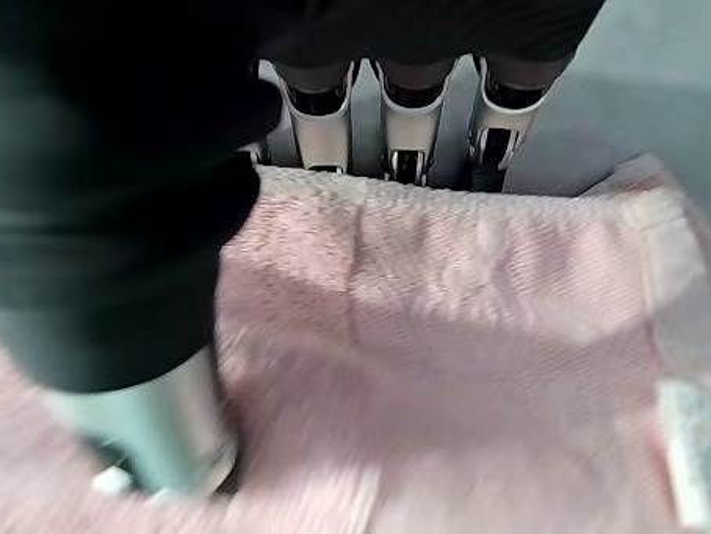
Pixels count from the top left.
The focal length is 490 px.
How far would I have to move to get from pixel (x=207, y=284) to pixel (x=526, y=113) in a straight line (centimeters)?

around 10.0 centimeters

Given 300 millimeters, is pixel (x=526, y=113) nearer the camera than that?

yes

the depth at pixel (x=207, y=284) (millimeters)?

around 70 millimeters

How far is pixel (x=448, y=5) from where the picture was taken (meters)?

around 0.082 meters

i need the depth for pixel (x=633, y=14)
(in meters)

around 0.155 meters

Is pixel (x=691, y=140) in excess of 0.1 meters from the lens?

yes

